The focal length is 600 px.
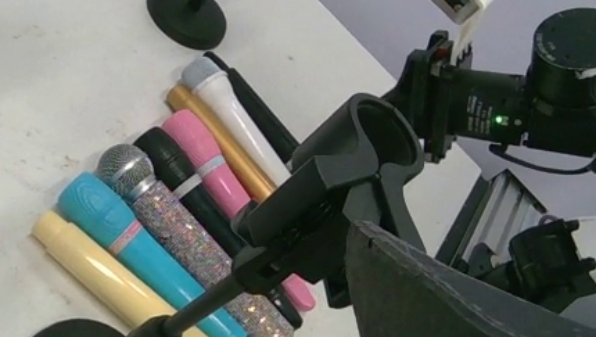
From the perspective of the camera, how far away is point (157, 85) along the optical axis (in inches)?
25.98

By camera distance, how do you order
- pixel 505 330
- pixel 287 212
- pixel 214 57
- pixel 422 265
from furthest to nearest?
1. pixel 214 57
2. pixel 287 212
3. pixel 422 265
4. pixel 505 330

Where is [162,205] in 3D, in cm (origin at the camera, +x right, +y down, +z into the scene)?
(-12.2, 3.4, 52.7)

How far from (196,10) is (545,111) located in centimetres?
44.0

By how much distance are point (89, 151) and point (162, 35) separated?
217 millimetres

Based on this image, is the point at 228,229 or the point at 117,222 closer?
the point at 117,222

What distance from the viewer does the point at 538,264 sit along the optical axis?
71.1 centimetres

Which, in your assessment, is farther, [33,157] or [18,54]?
[18,54]

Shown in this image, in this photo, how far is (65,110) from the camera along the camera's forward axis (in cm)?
56.1

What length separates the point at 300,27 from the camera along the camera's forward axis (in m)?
0.911

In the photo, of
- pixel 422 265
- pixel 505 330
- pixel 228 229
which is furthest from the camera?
pixel 228 229

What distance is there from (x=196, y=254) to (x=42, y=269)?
0.134 metres

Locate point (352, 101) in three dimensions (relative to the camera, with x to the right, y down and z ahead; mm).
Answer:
(22, -28, 264)

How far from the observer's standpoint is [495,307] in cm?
9.5

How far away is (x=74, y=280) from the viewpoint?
18.72 inches

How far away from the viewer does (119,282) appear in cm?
47.0

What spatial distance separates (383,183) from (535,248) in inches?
21.27

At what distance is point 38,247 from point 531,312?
1.483ft

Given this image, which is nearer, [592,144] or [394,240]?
[394,240]

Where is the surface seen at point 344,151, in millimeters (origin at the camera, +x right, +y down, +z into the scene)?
(17, -7, 245)

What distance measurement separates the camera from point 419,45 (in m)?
1.001

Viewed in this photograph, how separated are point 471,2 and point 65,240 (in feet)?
1.205

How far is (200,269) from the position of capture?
0.527m
